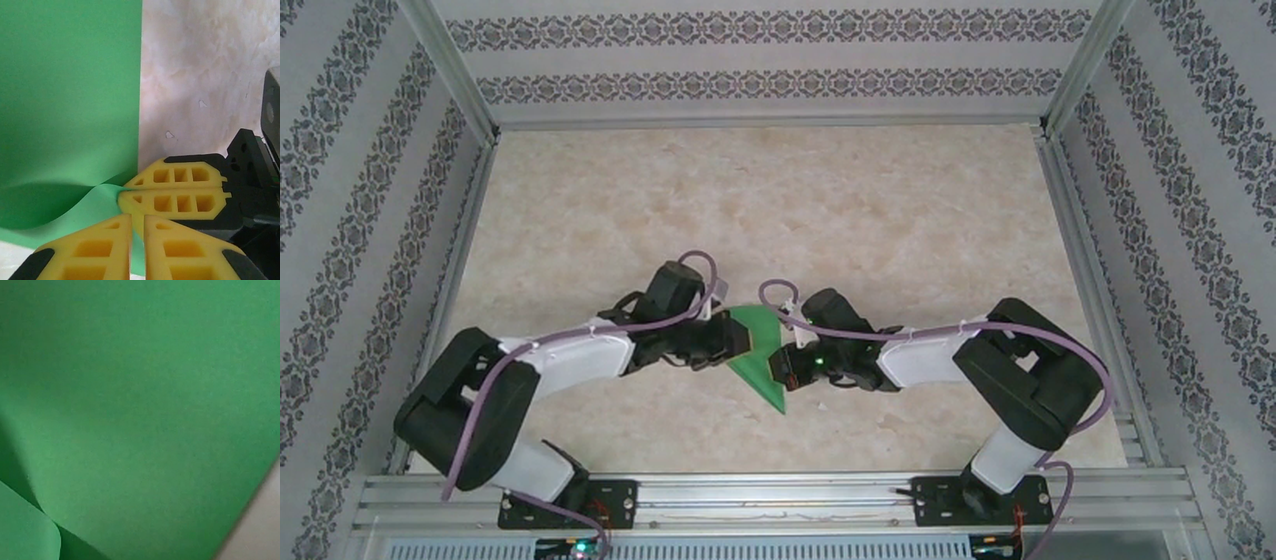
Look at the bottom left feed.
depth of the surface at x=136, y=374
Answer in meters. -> Looks like 0.093 meters.
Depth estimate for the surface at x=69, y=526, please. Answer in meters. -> It's 0.093 meters away.
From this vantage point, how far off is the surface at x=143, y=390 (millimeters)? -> 92 millimeters.
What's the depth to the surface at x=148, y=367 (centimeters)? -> Close to 9.2 centimeters.
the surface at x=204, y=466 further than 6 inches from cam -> nope
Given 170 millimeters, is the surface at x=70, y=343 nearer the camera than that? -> yep
